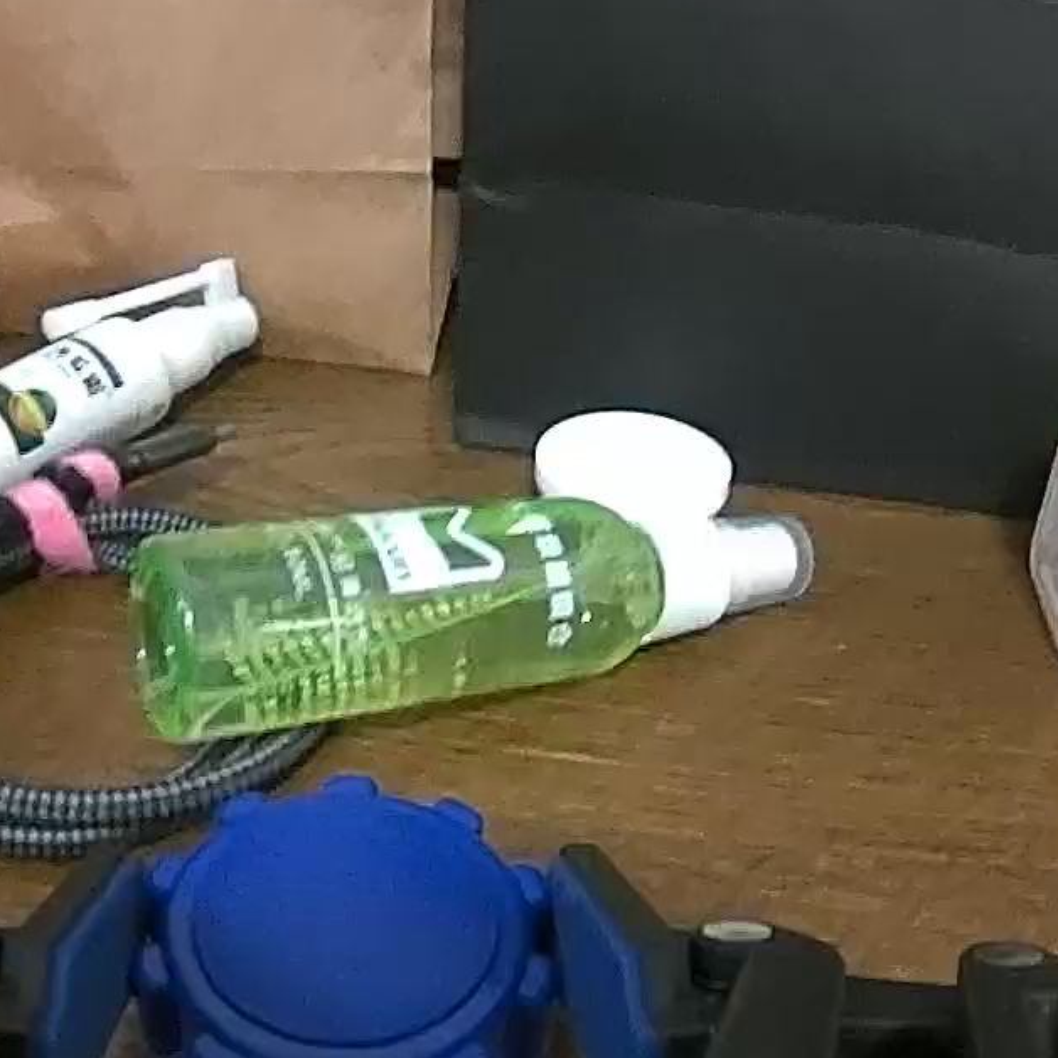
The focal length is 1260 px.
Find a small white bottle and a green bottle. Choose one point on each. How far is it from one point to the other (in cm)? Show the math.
Small white bottle: pixel (105, 384), depth ~ 28.8 cm
Green bottle: pixel (263, 627), depth ~ 18.8 cm
Difference in the image plane ~ 6.9 cm
Depth difference = 28.8 - 18.8 = 10.0 cm
Straight-line distance = sqrt(difference in the image plane**2 + depth difference**2) = sqrt(6.9**2 + 10.0**2) = 12.1 cm
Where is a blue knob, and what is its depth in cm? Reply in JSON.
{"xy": [347, 977], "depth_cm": 12.4}
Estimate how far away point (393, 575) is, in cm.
19.8
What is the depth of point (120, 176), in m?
0.327
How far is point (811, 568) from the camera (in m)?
0.243
